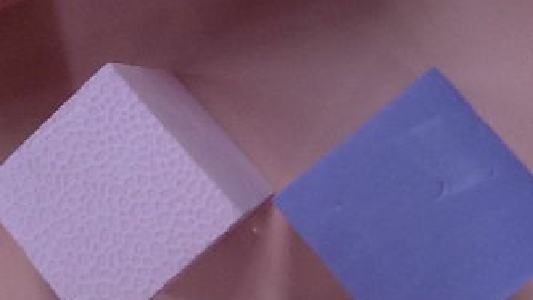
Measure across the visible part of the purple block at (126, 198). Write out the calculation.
Real size ~ 6.1 cm
Edge pixels: (53, 114), (184, 265)
Size in pixels = sqrt((184 - 53)**2 + (265 - 114)**2) = 200 px
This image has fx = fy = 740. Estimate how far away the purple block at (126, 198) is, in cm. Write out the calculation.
Distance = focal length * real size / size in pixels = 740 * 6.1 / 200 = 22.6 cm
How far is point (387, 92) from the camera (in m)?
0.271
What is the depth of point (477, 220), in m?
0.205
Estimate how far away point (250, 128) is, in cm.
28.1
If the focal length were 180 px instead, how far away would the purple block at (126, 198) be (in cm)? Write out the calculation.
Distance = focal length * real size / size in pixels = 180 * 6.1 / 200 = 5.5 cm
